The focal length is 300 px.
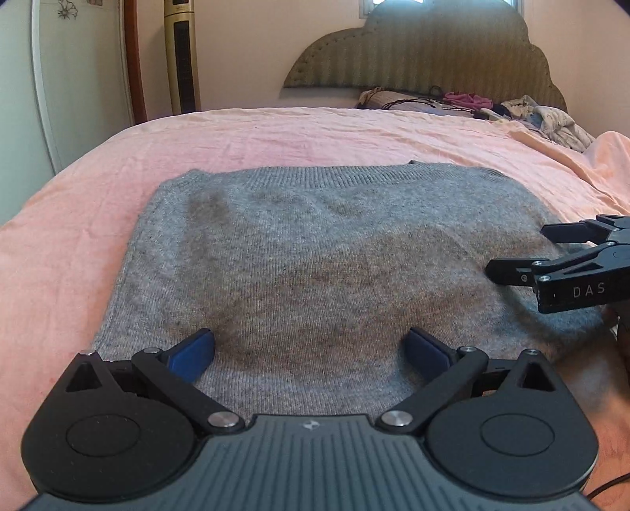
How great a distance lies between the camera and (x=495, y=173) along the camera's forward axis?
0.303m

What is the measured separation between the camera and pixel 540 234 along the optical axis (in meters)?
0.201

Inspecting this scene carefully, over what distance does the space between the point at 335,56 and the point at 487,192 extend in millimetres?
1234

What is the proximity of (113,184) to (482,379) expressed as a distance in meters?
0.392

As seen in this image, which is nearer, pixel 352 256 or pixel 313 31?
pixel 352 256

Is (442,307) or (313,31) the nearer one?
(442,307)

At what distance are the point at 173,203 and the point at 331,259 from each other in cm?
13.8

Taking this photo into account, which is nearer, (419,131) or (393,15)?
(419,131)

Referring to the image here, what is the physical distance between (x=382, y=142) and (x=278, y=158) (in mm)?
166

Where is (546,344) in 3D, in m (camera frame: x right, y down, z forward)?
(0.138, 0.052, 0.130)

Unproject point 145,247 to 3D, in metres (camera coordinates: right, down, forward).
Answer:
(-0.107, -0.005, 0.166)

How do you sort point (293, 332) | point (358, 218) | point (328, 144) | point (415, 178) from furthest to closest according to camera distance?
1. point (328, 144)
2. point (415, 178)
3. point (358, 218)
4. point (293, 332)

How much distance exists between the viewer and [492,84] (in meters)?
1.256

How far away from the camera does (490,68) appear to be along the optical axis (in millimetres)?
1194

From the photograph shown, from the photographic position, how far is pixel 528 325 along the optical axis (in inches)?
5.51

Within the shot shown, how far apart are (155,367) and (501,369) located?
11.1 cm

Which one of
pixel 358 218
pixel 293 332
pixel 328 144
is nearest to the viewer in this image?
pixel 293 332

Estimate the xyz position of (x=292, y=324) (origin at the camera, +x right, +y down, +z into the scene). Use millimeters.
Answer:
(-11, 32, 134)

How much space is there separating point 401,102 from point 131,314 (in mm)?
1143

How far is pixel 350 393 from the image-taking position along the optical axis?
11.4 centimetres

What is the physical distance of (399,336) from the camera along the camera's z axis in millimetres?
136

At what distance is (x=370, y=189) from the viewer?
0.241 meters

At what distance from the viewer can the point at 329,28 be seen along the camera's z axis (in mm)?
1070
